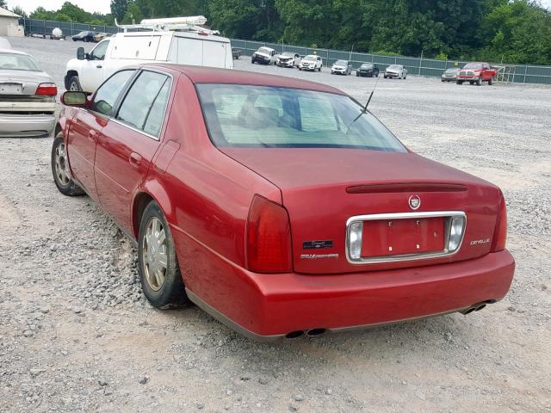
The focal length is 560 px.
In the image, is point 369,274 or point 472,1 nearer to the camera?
point 369,274

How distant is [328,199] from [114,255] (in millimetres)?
2463

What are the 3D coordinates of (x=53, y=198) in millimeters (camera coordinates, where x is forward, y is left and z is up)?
(6023, 2406, 89)

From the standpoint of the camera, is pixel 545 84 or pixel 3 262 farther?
pixel 545 84

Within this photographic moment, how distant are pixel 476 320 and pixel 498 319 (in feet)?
0.58

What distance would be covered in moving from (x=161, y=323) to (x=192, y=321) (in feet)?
0.64

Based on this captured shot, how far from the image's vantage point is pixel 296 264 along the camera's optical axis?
8.89 ft

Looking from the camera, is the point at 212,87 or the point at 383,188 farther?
the point at 212,87

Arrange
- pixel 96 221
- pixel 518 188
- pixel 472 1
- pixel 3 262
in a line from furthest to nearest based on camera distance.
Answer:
pixel 472 1
pixel 518 188
pixel 96 221
pixel 3 262

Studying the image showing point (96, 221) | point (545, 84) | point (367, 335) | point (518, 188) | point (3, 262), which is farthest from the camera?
point (545, 84)

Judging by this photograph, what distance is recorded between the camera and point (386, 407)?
2809mm

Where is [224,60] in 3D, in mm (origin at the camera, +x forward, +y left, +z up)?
(13227, 1221, 3477)

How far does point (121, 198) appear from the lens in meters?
4.10

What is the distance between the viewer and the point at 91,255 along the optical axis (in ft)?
14.9

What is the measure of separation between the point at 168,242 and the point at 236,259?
2.58ft

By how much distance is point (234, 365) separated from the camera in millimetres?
3102

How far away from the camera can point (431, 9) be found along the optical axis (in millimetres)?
78188

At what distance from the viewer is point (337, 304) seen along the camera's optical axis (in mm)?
2729

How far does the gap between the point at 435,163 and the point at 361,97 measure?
810 inches

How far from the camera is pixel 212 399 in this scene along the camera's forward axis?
278cm

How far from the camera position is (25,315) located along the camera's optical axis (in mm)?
3477

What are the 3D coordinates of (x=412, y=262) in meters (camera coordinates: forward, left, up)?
(2.96, -0.73, -0.30)

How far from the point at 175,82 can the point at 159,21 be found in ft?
42.9
